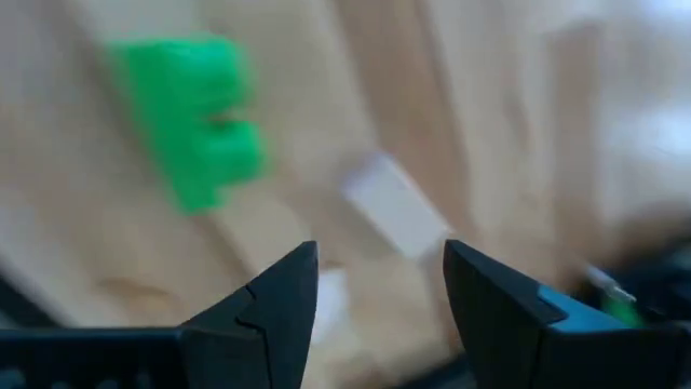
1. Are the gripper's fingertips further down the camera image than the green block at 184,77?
Yes.
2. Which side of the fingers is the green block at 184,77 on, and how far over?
Compared with the fingertips, the green block at 184,77 sits off to the side by 7.4 centimeters left.
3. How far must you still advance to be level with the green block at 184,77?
To be level with the green block at 184,77, the gripper must still advance 4.3 centimeters.
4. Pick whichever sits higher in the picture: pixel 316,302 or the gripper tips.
In the picture, the gripper tips appear higher than pixel 316,302.
